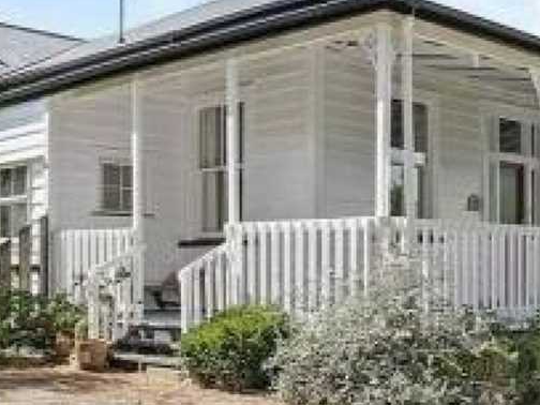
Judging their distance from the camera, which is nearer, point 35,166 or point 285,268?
point 285,268

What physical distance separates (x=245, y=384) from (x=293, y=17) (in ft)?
12.1

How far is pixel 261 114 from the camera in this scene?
14.4m

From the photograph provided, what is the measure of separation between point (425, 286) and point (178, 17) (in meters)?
9.93

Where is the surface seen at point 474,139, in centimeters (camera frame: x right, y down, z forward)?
(303, -93, 1658)

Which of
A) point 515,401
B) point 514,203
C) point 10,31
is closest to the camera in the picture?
point 515,401

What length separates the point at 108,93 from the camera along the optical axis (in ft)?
49.8

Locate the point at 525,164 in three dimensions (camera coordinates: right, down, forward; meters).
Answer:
(4.05, -0.60, 17.70)

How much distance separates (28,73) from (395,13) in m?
10.3

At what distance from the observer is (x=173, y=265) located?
15663mm

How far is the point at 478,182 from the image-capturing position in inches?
657

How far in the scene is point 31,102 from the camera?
15352 mm

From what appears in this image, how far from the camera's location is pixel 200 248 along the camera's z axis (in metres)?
15.4

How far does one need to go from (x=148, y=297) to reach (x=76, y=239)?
1.33 meters

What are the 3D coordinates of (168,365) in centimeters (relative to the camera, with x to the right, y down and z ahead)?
(-112, 180, 1223)

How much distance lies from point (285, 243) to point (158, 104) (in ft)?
16.3

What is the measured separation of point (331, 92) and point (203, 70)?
1826 mm

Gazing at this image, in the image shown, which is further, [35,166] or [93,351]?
[35,166]

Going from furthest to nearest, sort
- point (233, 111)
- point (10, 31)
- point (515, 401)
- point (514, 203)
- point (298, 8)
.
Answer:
point (10, 31)
point (514, 203)
point (298, 8)
point (233, 111)
point (515, 401)

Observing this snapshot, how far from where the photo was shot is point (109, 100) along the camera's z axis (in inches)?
618

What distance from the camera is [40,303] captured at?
548 inches

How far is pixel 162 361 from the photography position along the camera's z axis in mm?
12296

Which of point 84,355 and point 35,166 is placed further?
point 35,166
